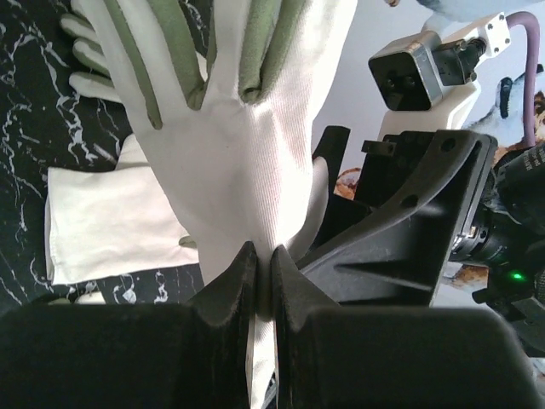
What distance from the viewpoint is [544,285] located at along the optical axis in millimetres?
220

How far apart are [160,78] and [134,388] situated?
0.443 feet

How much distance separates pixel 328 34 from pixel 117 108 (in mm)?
396

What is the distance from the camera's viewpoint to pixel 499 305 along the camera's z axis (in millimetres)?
237

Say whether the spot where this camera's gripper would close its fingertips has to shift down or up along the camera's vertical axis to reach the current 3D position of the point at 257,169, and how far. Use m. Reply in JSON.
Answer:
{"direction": "up", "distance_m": 0.033}

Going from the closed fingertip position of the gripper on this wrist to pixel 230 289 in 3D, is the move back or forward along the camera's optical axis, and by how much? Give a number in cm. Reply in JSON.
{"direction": "back", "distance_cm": 5.9}

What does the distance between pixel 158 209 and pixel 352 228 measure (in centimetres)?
33.7

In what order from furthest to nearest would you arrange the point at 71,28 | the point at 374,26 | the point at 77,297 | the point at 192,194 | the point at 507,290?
the point at 374,26 > the point at 71,28 > the point at 77,297 > the point at 507,290 > the point at 192,194

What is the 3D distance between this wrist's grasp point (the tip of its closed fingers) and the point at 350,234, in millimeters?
42

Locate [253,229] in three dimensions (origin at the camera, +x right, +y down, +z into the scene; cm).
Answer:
(-0.5, 0.9, 13.0)

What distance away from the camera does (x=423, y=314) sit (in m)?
0.03

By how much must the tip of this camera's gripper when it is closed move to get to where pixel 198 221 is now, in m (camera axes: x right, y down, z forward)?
(-0.032, -0.012, 0.014)

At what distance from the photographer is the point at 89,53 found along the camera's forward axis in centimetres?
40.3

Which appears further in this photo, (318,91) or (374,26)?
(374,26)

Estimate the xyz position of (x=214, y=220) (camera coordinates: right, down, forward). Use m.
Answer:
(-0.024, 0.006, 0.154)

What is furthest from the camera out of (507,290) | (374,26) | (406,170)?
(374,26)

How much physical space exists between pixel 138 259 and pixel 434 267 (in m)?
0.35

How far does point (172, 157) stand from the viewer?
15.5 cm

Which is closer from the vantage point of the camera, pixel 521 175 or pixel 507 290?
pixel 521 175

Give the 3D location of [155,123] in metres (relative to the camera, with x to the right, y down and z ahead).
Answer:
(-0.050, -0.038, 0.152)

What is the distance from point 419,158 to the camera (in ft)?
0.62

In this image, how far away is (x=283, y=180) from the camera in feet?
0.40

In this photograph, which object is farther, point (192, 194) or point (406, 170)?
point (406, 170)

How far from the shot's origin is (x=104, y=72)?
0.42 meters

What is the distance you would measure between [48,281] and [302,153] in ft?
1.13

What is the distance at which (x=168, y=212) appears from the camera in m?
0.45

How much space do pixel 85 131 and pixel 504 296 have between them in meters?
0.45
